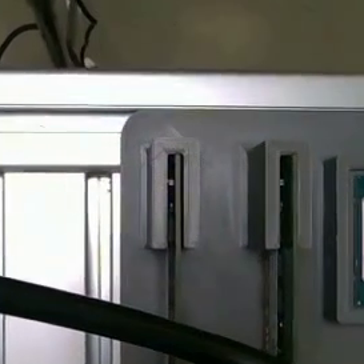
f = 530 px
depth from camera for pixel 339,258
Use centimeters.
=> about 18.4 centimeters
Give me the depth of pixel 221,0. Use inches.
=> about 45.1 inches
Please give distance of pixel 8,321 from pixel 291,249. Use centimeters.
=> about 10.5 centimeters
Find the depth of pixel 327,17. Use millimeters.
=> about 1171 millimeters
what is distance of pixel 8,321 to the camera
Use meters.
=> about 0.187 meters
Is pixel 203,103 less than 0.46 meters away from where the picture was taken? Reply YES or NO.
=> YES
